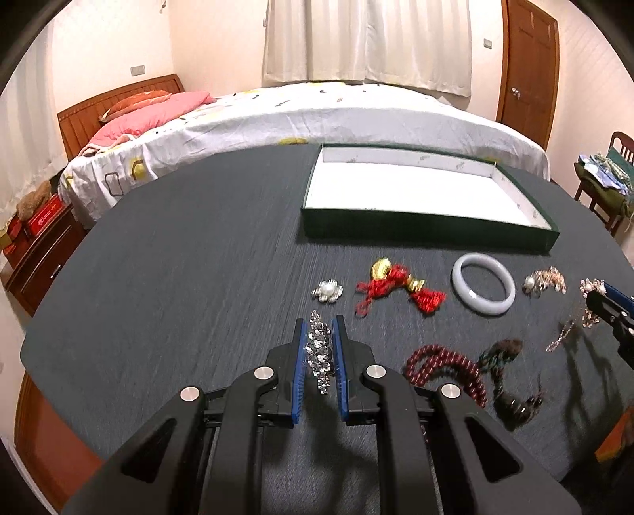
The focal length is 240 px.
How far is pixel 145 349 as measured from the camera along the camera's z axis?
0.521 feet

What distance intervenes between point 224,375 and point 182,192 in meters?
0.35

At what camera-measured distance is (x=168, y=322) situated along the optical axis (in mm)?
179

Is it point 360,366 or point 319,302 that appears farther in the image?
point 319,302

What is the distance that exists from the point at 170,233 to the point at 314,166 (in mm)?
215

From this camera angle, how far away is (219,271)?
8.73 inches

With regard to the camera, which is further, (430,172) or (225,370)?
(430,172)

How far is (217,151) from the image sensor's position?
589mm

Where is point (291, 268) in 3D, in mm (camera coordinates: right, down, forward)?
(-26, 3, 219)

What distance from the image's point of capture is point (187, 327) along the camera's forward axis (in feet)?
0.58

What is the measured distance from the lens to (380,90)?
1047mm

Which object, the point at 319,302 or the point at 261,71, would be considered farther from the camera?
the point at 261,71

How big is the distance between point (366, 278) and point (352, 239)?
0.05 meters

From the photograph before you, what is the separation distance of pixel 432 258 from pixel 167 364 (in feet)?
0.83

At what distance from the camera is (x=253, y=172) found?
0.41m

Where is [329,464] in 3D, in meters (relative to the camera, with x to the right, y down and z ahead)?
(0.006, 0.115, 0.106)

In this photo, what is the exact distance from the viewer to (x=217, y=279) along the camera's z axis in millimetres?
214

